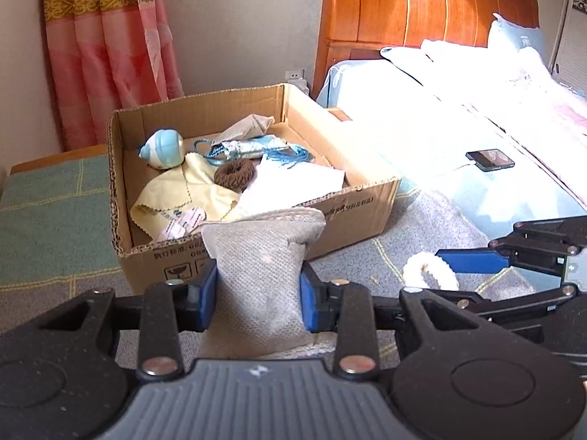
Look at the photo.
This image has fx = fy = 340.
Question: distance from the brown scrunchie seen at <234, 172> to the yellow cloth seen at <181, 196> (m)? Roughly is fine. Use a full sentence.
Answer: The yellow cloth seen at <181, 196> lies at a distance from the brown scrunchie seen at <234, 172> of about 0.06 m.

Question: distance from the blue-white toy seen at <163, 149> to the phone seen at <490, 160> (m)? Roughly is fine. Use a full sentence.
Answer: The phone seen at <490, 160> lies at a distance from the blue-white toy seen at <163, 149> of about 0.76 m.

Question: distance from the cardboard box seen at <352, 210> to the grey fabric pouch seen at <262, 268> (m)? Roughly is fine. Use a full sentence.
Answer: The grey fabric pouch seen at <262, 268> lies at a distance from the cardboard box seen at <352, 210> of about 0.17 m.

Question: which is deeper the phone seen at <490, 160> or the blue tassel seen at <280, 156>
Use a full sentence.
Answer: Of the phone seen at <490, 160> and the blue tassel seen at <280, 156>, the one farther from the camera is the phone.

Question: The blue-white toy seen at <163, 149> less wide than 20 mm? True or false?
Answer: false

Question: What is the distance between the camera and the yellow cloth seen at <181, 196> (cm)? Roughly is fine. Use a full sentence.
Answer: The yellow cloth seen at <181, 196> lies at roughly 34 cm from the camera.

